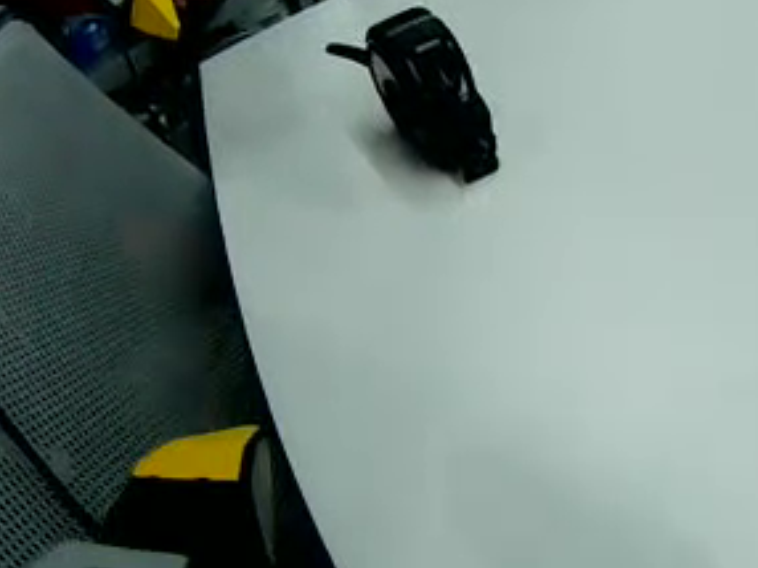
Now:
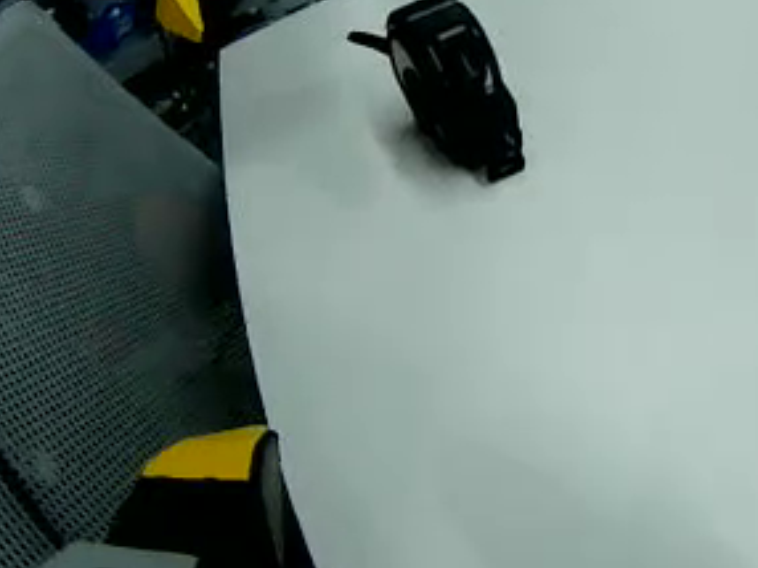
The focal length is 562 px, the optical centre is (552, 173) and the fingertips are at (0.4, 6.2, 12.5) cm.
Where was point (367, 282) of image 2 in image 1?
[357, 282]
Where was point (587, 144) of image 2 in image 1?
[563, 147]
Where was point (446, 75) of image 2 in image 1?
[425, 87]
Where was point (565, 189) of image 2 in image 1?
[544, 193]
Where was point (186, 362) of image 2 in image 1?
[189, 362]
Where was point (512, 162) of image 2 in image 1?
[487, 163]
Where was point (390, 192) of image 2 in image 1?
[374, 197]
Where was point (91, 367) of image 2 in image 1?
[100, 368]
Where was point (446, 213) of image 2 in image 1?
[428, 217]
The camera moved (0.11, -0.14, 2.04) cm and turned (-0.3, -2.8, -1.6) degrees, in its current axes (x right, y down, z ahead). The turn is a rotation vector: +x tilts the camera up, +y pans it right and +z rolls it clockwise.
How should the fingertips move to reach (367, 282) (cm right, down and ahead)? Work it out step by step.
In image 1: (357, 282)
Lens distortion: too large to triangulate
Depth by eye ≈ 26.1 cm
Right of the camera ≈ -9.1 cm
Down from the camera ≈ 5.3 cm
From the fingertips = (right, down, depth) - fingertips = (-9.1, 5.3, 26.1) - (0.4, 6.2, 12.5) = (-9.5, -0.9, 13.6) cm
Between the fingers? no
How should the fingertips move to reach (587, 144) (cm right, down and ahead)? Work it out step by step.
In image 1: (563, 147)
Lens distortion: small
Without the rotation = (563, 147) rotated by (0.3, 2.8, 1.6) degrees = (591, 145)
Shift in x = 591 - 587 = 4 px, too small to triangulate
Depth by eye ≈ 32.1 cm
Right of the camera = (x - centre x) * depth / focal length = (587 - 552) * 32.1 / 562 = 2.0 cm
Down from the camera = (y - centre y) * depth / focal length = (144 - 173) * 32.1 / 562 = -1.7 cm
From the fingertips = (right, down, depth) - fingertips = (2.0, -1.7, 32.1) - (0.4, 6.2, 12.5) = (1.6, -7.9, 19.6) cm
Between the fingers? no
